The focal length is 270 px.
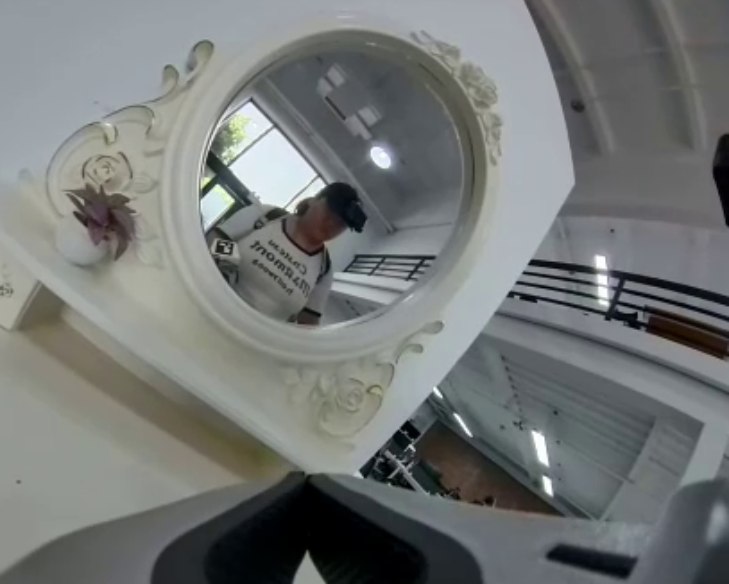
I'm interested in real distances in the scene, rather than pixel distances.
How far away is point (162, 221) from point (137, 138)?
0.389 feet

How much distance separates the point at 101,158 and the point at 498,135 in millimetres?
704

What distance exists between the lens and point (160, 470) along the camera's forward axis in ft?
0.607

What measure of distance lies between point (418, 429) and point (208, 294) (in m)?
5.328

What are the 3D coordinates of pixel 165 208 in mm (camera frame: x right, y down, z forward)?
(-241, -116, 281)

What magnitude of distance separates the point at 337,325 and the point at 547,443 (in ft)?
16.726

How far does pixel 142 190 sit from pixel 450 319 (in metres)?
0.601

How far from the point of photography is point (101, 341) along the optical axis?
252 millimetres

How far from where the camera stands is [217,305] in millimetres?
327

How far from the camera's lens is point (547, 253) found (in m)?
3.990

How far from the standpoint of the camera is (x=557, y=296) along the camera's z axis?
123.28 inches

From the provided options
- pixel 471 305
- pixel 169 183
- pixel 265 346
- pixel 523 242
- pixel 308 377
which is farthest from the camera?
pixel 523 242

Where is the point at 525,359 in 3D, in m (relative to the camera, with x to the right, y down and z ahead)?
(1.871, 0.699, 2.909)

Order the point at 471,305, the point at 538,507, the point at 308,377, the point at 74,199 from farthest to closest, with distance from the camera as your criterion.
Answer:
the point at 538,507 → the point at 471,305 → the point at 308,377 → the point at 74,199

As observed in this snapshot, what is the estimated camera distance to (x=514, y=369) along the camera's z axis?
10.895 ft

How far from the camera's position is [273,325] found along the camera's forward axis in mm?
373

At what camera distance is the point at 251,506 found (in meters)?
0.062

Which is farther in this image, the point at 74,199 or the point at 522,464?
the point at 522,464

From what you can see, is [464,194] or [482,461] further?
[482,461]

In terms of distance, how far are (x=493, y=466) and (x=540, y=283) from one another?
3.781m

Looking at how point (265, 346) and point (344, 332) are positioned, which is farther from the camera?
point (344, 332)

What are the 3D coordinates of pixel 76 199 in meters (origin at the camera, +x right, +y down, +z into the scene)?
(-0.284, -0.113, 0.180)

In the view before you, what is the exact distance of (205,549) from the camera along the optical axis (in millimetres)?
37
